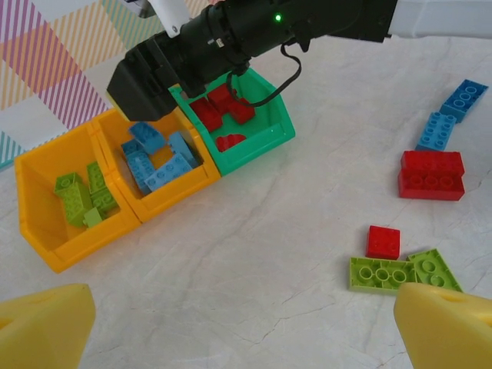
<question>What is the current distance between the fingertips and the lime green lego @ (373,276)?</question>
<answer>About 264 millimeters.</answer>
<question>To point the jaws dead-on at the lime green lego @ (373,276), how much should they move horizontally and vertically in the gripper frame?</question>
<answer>Right: 136 millimeters; down: 149 millimeters.</answer>
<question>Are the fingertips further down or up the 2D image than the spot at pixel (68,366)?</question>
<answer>Up.</answer>
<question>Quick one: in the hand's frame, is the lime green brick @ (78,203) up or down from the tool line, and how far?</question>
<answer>Down: 133 millimeters.</answer>
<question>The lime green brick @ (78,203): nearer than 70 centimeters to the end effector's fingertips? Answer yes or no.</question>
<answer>Yes.</answer>
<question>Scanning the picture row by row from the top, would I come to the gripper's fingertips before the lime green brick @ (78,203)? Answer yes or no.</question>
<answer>No.</answer>
